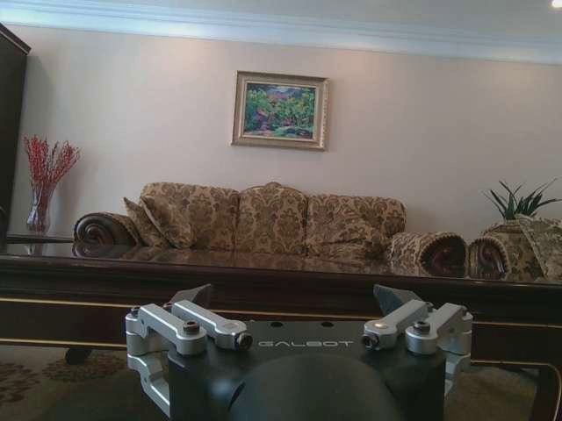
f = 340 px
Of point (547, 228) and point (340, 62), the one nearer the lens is point (547, 228).
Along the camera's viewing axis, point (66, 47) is 2.88 meters out.
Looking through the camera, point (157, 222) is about 2.04 meters away.
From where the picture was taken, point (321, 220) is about 2.51 meters away.
